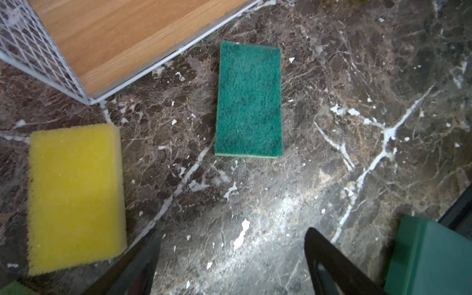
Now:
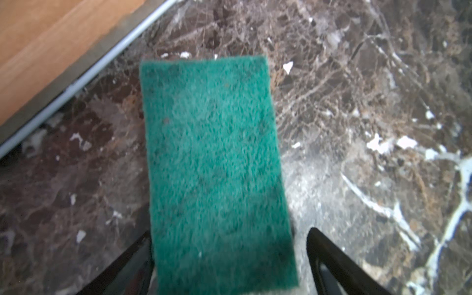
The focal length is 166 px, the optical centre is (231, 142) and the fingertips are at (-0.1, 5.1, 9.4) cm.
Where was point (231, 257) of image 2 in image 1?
[252, 135]
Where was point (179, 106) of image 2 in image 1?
[236, 63]
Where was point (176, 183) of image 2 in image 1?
[231, 97]
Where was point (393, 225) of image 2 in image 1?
[340, 154]
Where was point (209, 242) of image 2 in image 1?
[242, 127]
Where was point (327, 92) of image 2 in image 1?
[311, 76]
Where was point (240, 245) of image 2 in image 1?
[257, 131]
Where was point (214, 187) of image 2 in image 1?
[248, 103]
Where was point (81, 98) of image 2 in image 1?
[183, 55]
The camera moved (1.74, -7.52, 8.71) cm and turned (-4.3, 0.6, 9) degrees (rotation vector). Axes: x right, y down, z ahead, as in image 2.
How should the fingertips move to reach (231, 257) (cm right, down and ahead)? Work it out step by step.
Same point in image 1: (252, 135)
Lens distortion: small
With the camera's turn undone = (252, 135) rotated by (4.3, -0.6, -9) degrees = (248, 119)
Shift in y = 119 - 257 = -138 px
Pixels from centre = 119 - 142 = -23 px
Depth = (focal length * move down - pixels from centre * move ahead) / shift = (166 * (-7.52) - (-23) * 8.71) / (-138) = (-1248.32 - (-200.33)) / (-138) = -1047.99 / (-138) = 7.6 cm
Right of the camera: about 0.0 cm
Down from the camera: about 4.9 cm
Offset = (right, down, depth) - fingertips = (0.0, 4.9, 7.6) - (-0.1, 5.1, 9.4) = (0.1, -0.2, -1.8) cm
Would closing now pinch that exact spot? yes
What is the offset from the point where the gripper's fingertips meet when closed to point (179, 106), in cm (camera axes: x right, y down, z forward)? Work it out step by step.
Same point in image 1: (236, 63)
Lens distortion: small, but non-square pixels can throw off triangulation
Depth: about 8.6 cm
Right of the camera = (x - centre x) * depth / focal length = (179 - 231) * 8.6 / 166 = -2.7 cm
Down from the camera = (y - centre y) * depth / focal length = (106 - 142) * 8.6 / 166 = -1.9 cm
Offset = (right, down, depth) - fingertips = (-2.7, -1.9, 8.6) - (-0.1, 5.1, 9.4) = (-2.6, -7.0, -0.8) cm
Would closing now pinch that exact spot? no
